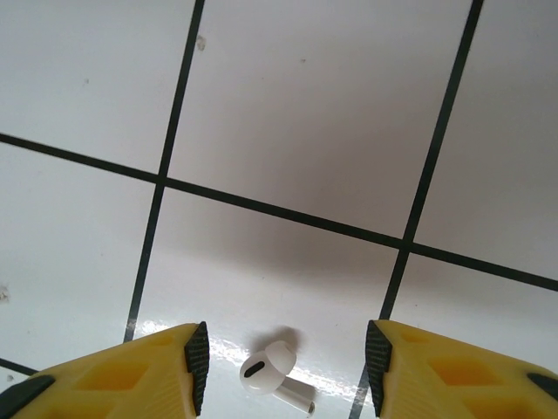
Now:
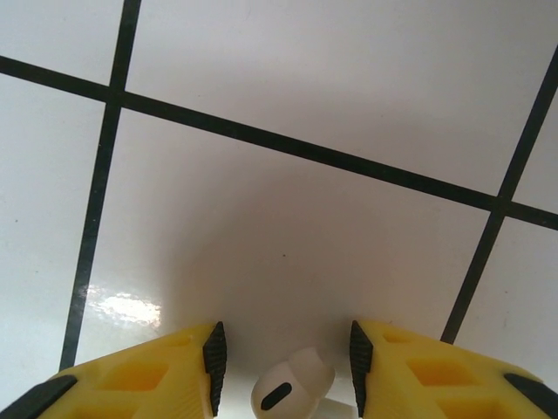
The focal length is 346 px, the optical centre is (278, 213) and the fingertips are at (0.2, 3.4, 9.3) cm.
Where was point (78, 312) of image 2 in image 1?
[132, 327]
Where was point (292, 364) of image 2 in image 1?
[268, 350]
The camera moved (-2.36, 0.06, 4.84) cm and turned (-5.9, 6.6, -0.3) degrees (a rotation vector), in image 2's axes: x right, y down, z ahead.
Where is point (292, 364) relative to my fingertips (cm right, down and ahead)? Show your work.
In image 1: (268, 350)
Lens distortion: small
Corrected for the turn = (268, 350) rotated by (5.9, -6.6, 0.3) degrees = (228, 311)
Disparity in x = 228 - 292 = -64 px
Pixels from centre = 228 - 278 = -50 px
Depth = (focal length · move right - pixels from centre · move ahead) / disparity = (346 · (-2.36) - (-50) · 4.84) / (-64) = (-816.56 - (-242)) / (-64) = -574.56 / (-64) = 9.0 cm
Right of the camera = (x - centre x) · depth / focal length = (292 - 278) · 9.0 / 346 = 0.4 cm
Down from the camera = (y - centre y) · depth / focal length = (364 - 213) · 9.0 / 346 = 3.9 cm
From the fingertips = (right, down, depth) - fingertips = (0.4, 3.9, 9.0) - (0.2, 3.4, 9.3) = (0.2, 0.5, -0.3) cm
Between the fingers? yes
